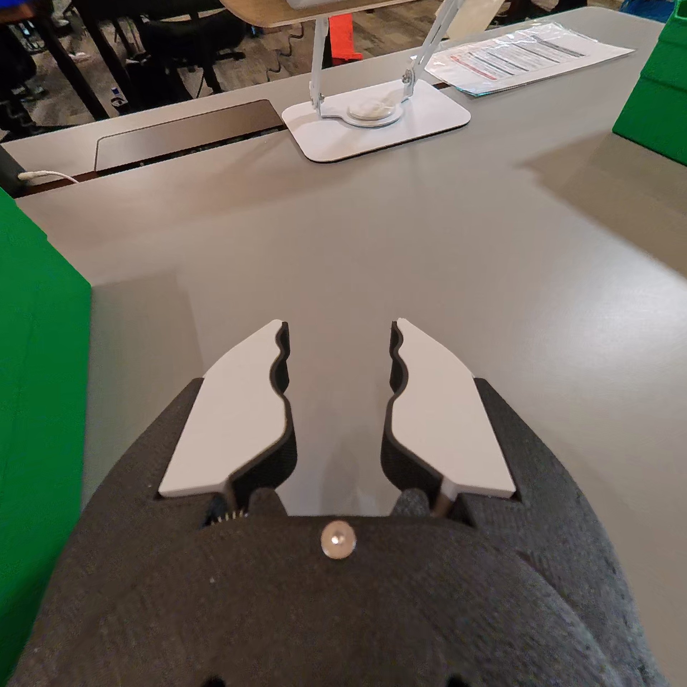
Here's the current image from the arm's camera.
I need to know: is the spot at 274,253 nearer the camera than the spot at 379,365 is? Reply YES or NO.
NO

nearer the camera? the spot at 607,252 or the spot at 102,115
the spot at 607,252

distance the spot at 607,252 and the spot at 244,318
Report lengths in m. Roughly is fine.
approximately 0.31 meters

farther from camera: the spot at 244,318 or the spot at 61,145?
the spot at 61,145

How far back from the lens is the spot at 45,568? Report lengths in m. Roughly is fine.
approximately 0.14 meters

